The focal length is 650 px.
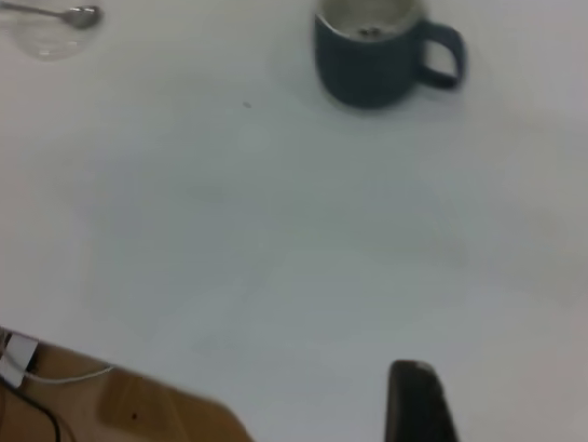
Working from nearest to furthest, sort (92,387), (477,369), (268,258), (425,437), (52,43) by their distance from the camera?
(425,437) → (477,369) → (268,258) → (52,43) → (92,387)

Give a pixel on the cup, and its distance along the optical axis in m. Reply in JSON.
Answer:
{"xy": [371, 49], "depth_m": 0.481}

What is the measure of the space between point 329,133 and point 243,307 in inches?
6.31

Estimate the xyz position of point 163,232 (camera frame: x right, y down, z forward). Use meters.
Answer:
(-0.104, 0.009, 0.521)

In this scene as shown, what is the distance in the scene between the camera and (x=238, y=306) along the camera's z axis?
1.600 ft

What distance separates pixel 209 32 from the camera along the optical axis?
597 millimetres

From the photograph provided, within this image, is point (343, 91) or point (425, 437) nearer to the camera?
point (425, 437)

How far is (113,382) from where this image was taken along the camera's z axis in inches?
54.40

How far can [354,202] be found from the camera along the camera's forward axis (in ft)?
1.677

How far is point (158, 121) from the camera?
0.566 meters

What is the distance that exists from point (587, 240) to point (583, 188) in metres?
0.041

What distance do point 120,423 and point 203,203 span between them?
968 millimetres

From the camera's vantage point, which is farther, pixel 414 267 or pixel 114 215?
pixel 114 215

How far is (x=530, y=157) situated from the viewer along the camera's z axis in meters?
0.509

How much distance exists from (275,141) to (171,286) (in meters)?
0.147

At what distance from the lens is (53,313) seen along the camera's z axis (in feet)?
1.656

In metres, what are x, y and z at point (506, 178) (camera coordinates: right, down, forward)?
(0.160, -0.032, 0.504)

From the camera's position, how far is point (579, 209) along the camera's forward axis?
0.488 meters
